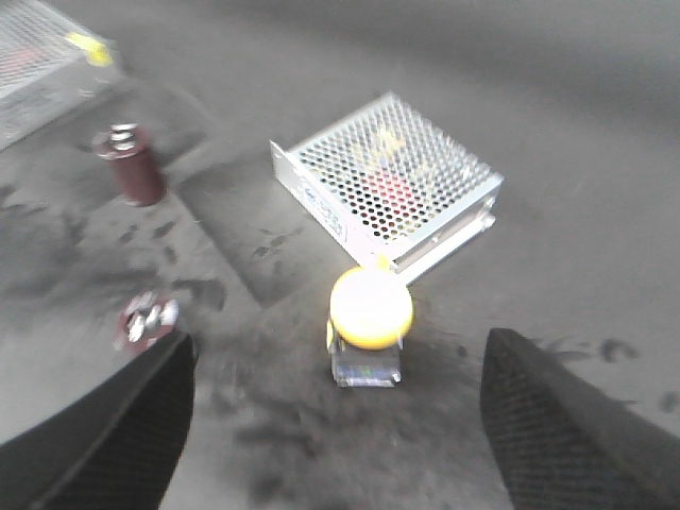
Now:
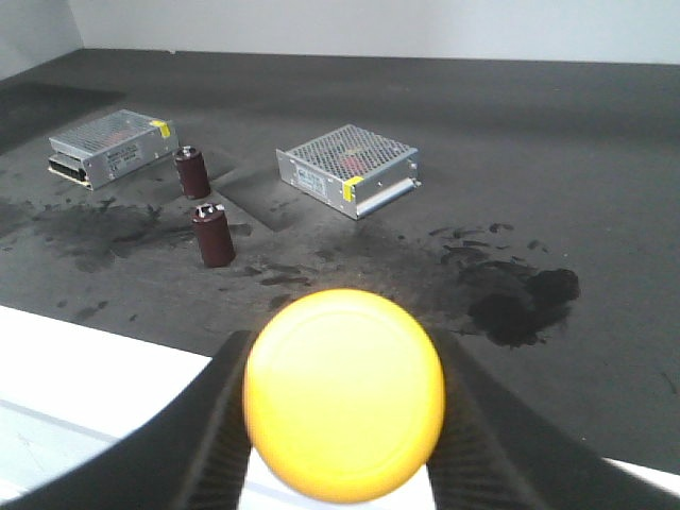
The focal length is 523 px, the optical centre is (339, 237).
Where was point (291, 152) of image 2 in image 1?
[296, 154]
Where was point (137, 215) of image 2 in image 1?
[47, 232]
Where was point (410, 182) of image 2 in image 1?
[479, 223]
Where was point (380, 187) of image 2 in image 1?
[435, 243]
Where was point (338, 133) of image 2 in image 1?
[373, 115]
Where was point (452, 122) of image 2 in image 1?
[543, 80]
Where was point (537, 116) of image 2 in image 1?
[672, 85]
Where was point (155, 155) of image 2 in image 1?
[84, 94]
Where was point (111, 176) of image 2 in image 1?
[11, 136]
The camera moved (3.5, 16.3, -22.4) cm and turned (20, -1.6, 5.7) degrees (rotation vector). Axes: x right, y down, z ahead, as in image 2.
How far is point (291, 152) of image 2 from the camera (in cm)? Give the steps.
Same point in image 1: (296, 154)
Lens distortion: small
Corrected for the turn = (296, 154) rotated by (-20, 1.6, -5.7) degrees = (312, 342)
Disparity in y = 342 - 152 = 190 px
Pixels from centre = 342 - 237 = 105 px
Depth = (focal length * move down - pixels from centre * move ahead) / disparity = (523 * 16.3 - 105 * (-22.4)) / 190 = (8524.9 - (-2352)) / 190 = 10876.9 / 190 = 57.2 cm
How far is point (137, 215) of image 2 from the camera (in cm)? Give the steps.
Same point in image 1: (47, 232)
Lens distortion: small
Corrected for the turn = (47, 232) rotated by (-20, 1.6, -5.7) degrees = (57, 451)
Disparity in y = 451 - 215 = 236 px
Pixels from centre = 451 - 237 = 214 px
Depth = (focal length * move down - pixels from centre * move ahead) / disparity = (523 * 16.3 - 214 * (-22.4)) / 236 = (8524.9 - (-4793.6)) / 236 = 13318.5 / 236 = 56.4 cm
